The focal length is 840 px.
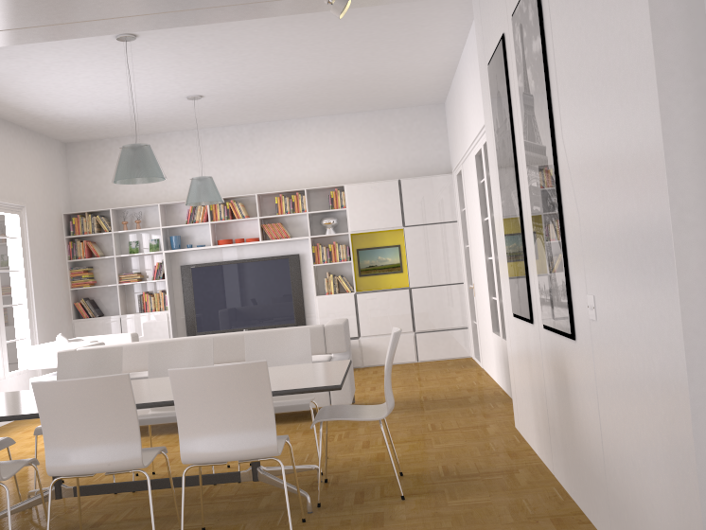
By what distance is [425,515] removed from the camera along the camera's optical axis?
4.38m

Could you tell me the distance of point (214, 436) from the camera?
4.03 metres

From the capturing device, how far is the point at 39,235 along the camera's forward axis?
35.0ft

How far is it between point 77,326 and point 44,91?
3.78m

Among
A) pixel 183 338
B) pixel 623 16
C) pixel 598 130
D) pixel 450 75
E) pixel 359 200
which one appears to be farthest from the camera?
pixel 359 200

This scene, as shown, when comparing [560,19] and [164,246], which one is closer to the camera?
[560,19]

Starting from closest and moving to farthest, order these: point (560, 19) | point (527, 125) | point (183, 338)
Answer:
1. point (560, 19)
2. point (527, 125)
3. point (183, 338)

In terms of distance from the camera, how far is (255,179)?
1175 cm

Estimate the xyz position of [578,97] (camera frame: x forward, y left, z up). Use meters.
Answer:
(3.42, -0.92, 0.69)

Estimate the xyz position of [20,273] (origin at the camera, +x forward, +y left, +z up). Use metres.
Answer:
(10.12, 4.00, -0.10)

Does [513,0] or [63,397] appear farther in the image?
[513,0]

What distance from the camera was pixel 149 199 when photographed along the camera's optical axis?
11.8m

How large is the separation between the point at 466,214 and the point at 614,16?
288 inches

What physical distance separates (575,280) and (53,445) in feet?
8.55

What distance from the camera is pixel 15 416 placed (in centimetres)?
444

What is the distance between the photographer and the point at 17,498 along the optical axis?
224 inches

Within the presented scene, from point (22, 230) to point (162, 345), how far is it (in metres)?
4.99

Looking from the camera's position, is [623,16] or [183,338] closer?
[623,16]

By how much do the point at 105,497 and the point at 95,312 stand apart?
639 centimetres

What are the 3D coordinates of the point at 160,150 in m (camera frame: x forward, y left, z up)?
(11.81, 2.71, 1.62)

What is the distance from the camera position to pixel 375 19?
292 inches

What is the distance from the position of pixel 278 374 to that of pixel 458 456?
1403 millimetres

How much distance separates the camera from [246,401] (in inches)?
158
